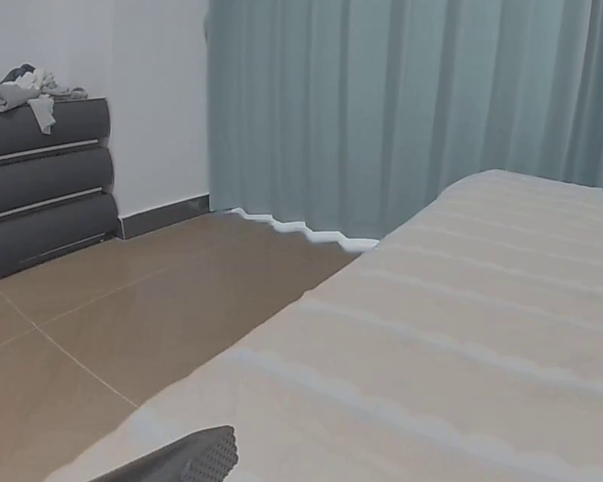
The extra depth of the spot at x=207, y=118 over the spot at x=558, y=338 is 1.60m.
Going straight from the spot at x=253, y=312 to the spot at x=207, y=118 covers 1.08m.
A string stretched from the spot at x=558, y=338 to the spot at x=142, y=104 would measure 1.69m.
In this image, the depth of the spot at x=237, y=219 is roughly 1.93m.
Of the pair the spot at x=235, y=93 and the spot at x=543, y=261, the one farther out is the spot at x=235, y=93.
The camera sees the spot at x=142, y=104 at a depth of 1.58m.
